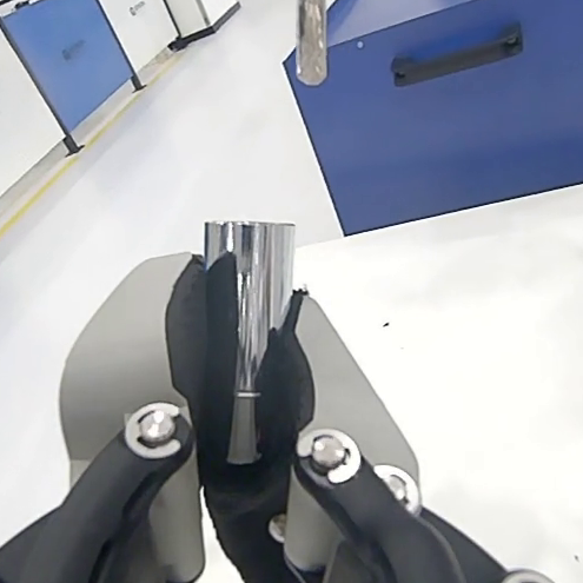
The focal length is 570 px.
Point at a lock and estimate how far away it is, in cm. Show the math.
Position in the image: (249, 291)
Endpoints: (240, 457), (250, 222)
Span in the image = sqrt((250 - 240)**2 + (457 - 222)**2) = 235 px
Actual span ~ 4.8 cm
Distance = focal length * actual span / span in the image = 570 * 4.8 / 235 = 11.6 cm
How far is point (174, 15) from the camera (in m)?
5.562
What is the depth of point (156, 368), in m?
0.099
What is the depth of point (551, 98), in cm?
61.0
